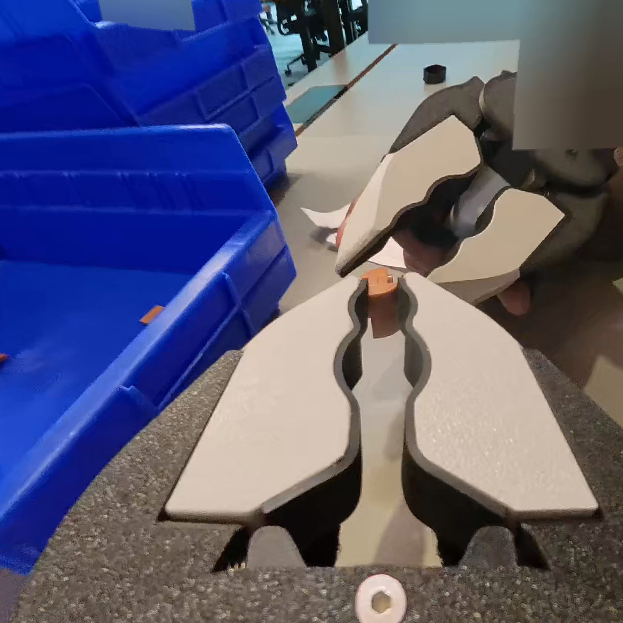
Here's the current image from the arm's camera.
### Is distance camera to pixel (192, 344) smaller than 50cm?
yes

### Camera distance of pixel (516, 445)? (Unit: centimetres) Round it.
7cm or so.

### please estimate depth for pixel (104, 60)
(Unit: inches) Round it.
Approximately 11in.

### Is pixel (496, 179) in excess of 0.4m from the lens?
no

